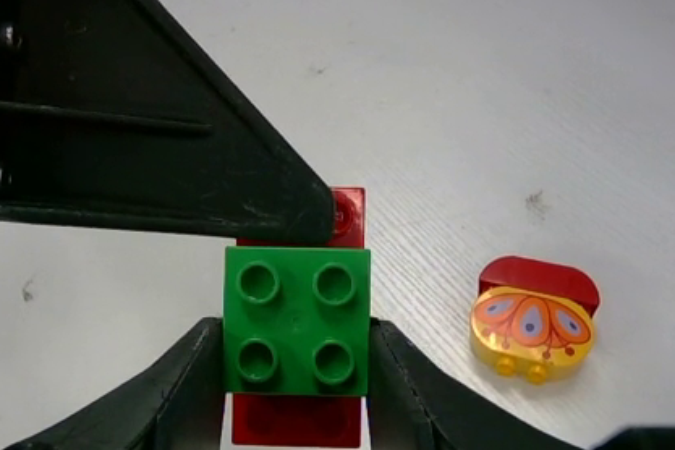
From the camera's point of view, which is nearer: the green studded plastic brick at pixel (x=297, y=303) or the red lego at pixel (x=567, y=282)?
It's the green studded plastic brick.

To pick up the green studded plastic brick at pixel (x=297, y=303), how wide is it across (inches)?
Maybe 1.2 in.

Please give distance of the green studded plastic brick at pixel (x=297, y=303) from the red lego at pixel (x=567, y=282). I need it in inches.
Best guess: 9.9 in.

